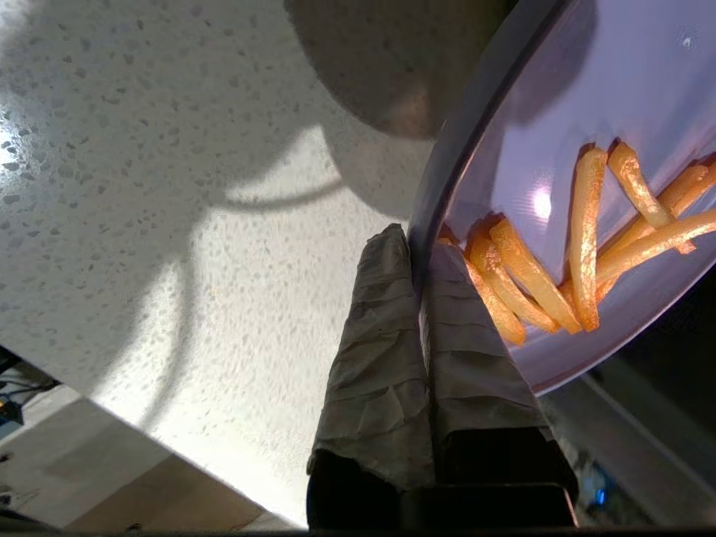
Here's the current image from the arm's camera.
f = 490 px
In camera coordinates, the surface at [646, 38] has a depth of 135 mm.
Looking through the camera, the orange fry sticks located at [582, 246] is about 170 mm away.
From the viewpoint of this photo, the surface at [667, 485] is 240 mm away.
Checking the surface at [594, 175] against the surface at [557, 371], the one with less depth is the surface at [594, 175].
